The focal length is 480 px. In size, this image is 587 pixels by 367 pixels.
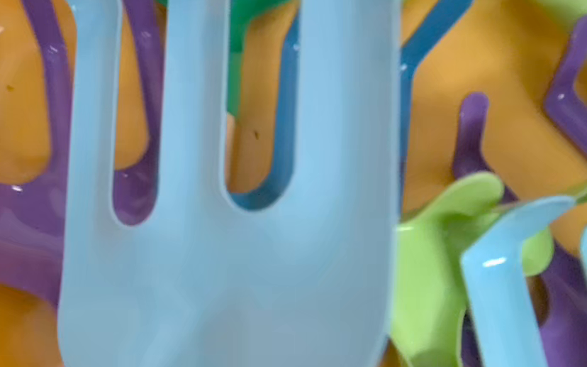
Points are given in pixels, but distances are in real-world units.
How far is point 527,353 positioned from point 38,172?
0.138 m

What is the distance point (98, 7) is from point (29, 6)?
0.150ft

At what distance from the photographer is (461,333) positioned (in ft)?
0.427

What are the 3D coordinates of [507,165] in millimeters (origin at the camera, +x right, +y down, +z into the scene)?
(56, -3, 153)

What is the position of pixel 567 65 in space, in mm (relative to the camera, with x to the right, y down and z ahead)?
(67, -26, 150)

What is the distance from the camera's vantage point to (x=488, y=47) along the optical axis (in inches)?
6.41

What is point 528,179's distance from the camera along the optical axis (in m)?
0.152

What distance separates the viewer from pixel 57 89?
0.143 m

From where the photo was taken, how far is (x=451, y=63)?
0.161m

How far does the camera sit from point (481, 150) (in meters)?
0.154

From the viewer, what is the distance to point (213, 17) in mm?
110

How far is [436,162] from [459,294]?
0.131 feet

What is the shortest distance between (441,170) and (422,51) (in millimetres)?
31

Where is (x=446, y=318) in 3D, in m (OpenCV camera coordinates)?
(0.035, 0.031, 0.122)

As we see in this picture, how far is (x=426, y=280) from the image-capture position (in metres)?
0.124

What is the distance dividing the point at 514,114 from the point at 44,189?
137mm

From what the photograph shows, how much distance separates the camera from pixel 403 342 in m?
0.119

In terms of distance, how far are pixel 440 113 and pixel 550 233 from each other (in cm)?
4.1
